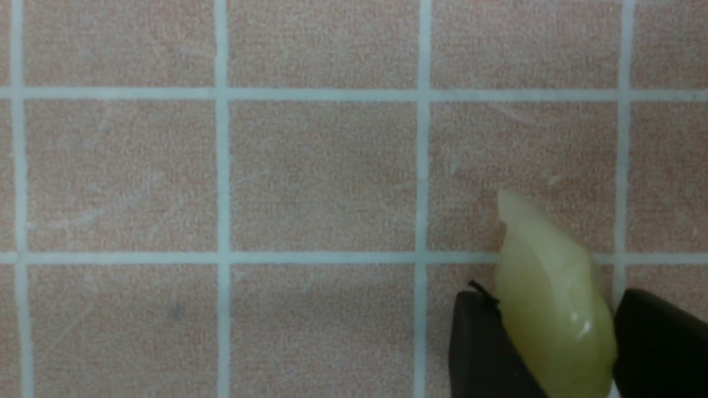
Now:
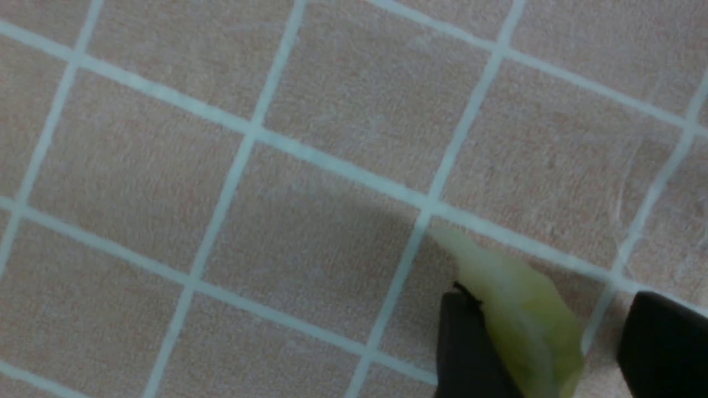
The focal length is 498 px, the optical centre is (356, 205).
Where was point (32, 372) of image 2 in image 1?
out of view
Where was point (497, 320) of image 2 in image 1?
moved
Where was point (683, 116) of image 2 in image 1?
out of view
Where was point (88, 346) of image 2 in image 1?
out of view
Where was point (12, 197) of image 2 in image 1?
out of view
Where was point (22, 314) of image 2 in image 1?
out of view
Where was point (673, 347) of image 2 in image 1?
on the gripper
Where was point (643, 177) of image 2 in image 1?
out of view
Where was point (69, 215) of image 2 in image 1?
out of view
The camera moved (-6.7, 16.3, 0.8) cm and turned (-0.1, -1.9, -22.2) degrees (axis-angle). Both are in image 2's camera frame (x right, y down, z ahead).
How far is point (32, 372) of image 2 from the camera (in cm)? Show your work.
In image 1: out of view, so can't triangulate
Depth ≈ 13.2 cm
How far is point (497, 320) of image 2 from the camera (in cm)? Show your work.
In image 1: it moved, so can't triangulate
Depth ≈ 11.3 cm
